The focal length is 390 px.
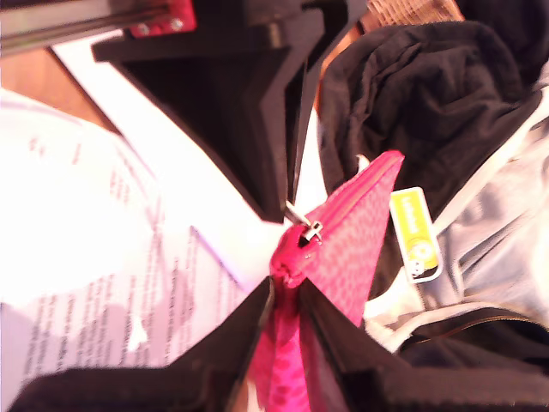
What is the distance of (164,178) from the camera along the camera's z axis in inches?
9.68

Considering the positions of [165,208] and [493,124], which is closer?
[165,208]

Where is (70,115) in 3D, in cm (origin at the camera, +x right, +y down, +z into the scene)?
(-11.5, -5.1, 21.4)

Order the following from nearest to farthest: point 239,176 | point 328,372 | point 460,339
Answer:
point 328,372
point 239,176
point 460,339

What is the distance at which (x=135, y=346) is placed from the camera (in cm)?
20.7

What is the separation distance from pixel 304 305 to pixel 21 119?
0.177m

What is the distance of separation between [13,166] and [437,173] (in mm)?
382

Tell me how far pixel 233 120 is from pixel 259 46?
0.085 ft

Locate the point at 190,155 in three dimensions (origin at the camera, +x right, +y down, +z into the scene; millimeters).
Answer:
(-61, -36, 266)

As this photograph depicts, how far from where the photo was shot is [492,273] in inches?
15.43

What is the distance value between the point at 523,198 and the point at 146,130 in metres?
0.360

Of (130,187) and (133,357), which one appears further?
(130,187)

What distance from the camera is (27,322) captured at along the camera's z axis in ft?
0.575

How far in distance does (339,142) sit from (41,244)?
272 millimetres

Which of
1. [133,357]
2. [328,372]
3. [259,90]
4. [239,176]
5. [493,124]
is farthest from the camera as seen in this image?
[493,124]

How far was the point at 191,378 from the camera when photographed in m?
0.056

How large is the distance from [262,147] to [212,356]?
0.204 ft

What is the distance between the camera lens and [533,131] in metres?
0.416

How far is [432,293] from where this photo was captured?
40.7 centimetres

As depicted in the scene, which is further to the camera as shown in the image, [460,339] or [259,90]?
[460,339]

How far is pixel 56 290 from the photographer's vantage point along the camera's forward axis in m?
0.187

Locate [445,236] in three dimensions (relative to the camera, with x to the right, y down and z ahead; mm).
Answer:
(177, 30, 417)

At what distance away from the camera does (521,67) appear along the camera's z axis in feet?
1.570
